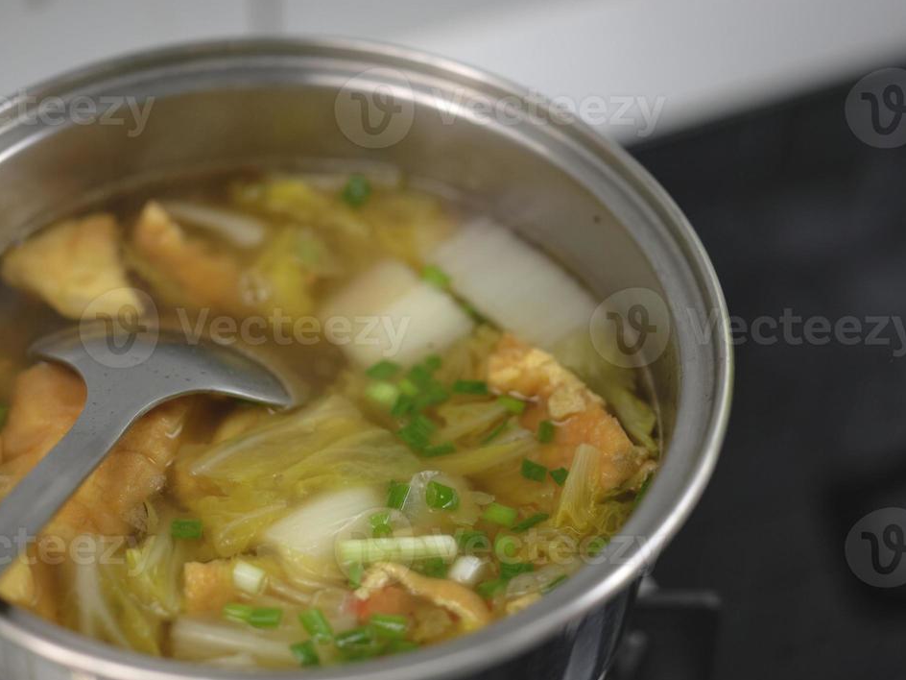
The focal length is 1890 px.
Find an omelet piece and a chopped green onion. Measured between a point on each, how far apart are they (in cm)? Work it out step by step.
Omelet piece: at (563, 410), depth ≈ 45.0 cm
Chopped green onion: at (393, 547), depth ≈ 42.1 cm
Gap across the image ≈ 5.1 cm
Depth gap = 45.0 - 42.1 = 2.9 cm
Distance = √(gap across the image² + depth gap²) = √(5.1² + 2.9²) = 5.9 cm
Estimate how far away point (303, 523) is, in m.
0.429
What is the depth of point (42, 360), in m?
0.459
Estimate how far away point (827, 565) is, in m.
0.521
